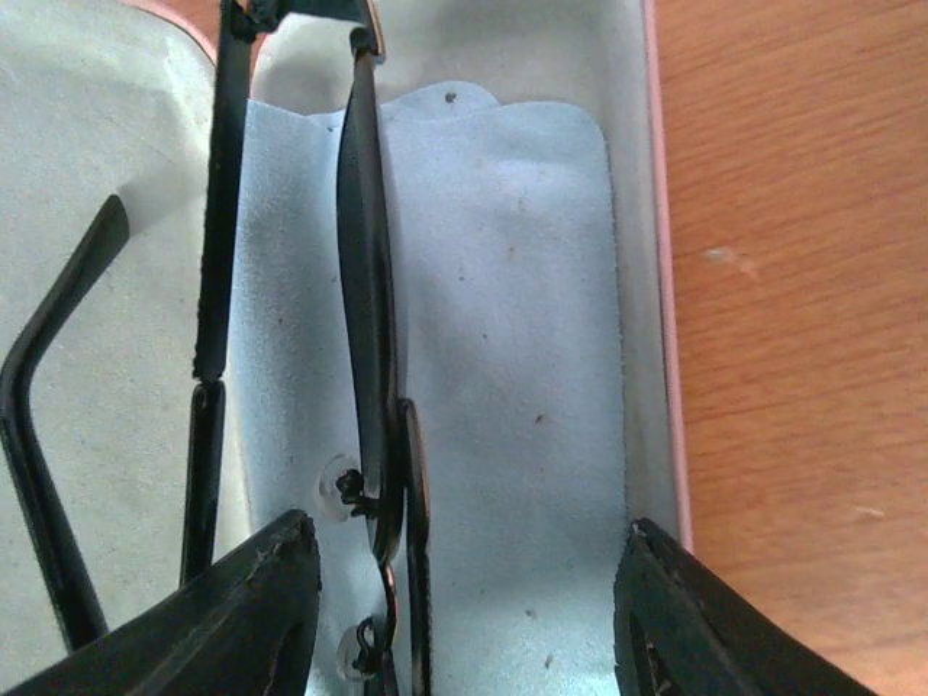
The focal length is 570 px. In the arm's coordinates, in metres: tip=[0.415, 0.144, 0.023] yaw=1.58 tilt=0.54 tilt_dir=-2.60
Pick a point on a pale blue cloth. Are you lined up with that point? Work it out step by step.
Pale blue cloth: at (508, 290)
Going straight down, the gripper lands at: (489, 518)
Gap right in the picture ≈ 0.004 m
Gap up in the picture ≈ 0.043 m
Picture right, in the arm's axes = (cos(yaw), sin(yaw)) = (cos(1.58), sin(1.58)) = (-0.009, 1.000)
Picture up, in the arm's axes = (-sin(yaw), cos(yaw)) = (-1.000, -0.009)
Move = gap right × picture right + gap up × picture up = 0.004 × (-0.009, 1.000) + 0.043 × (-1.000, -0.009) = (-0.043, 0.004) m
New position = tip + move = (0.415, 0.144) + (-0.043, 0.004) = (0.372, 0.148) m
Length of the move = √((-0.043)² + 0.004²) = 0.043 m
Lined up (within 0.02 m)? 0.043 ≥ 0.02, so no
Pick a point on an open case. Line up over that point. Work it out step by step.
Open case: at (659, 219)
Going straight down, the gripper lands at: (489, 518)
Gap right in the picture ≈ 0.030 m
Gap up in the picture ≈ 0.054 m
Picture right, in the arm's axes = (cos(yaw), sin(yaw)) = (cos(1.58), sin(1.58)) = (-0.009, 1.000)
Picture up, in the arm's axes = (-sin(yaw), cos(yaw)) = (-1.000, -0.009)
Move = gap right × picture right + gap up × picture up = 0.030 × (-0.009, 1.000) + 0.054 × (-1.000, -0.009) = (-0.054, 0.030) m
New position = tip + move = (0.415, 0.144) + (-0.054, 0.030) = (0.361, 0.174) m
Length of the move = √((-0.054)² + 0.030²) = 0.062 m
Lined up to begin with (within 0.02 m)? 0.062 ≥ 0.02, so no
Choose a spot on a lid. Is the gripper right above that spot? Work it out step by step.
Lid: at (87, 144)
Going straight down, the gripper lands at: (489, 518)
Gap right in the picture ≈ -0.090 m
Gap up in the picture ≈ 0.078 m
Picture right, in the arm's axes = (cos(yaw), sin(yaw)) = (cos(1.58), sin(1.58)) = (-0.009, 1.000)
Picture up, in the arm's axes = (-sin(yaw), cos(yaw)) = (-1.000, -0.009)
Move = gap right × picture right + gap up × picture up = -0.090 × (-0.009, 1.000) + 0.078 × (-1.000, -0.009) = (-0.077, -0.091) m
New position = tip + move = (0.415, 0.144) + (-0.077, -0.091) = (0.338, 0.053) m
Length of the move = √((-0.077)² + (-0.091)²) = 0.119 m
Lined up (within 0.02 m)? 0.119 ≥ 0.02, so no
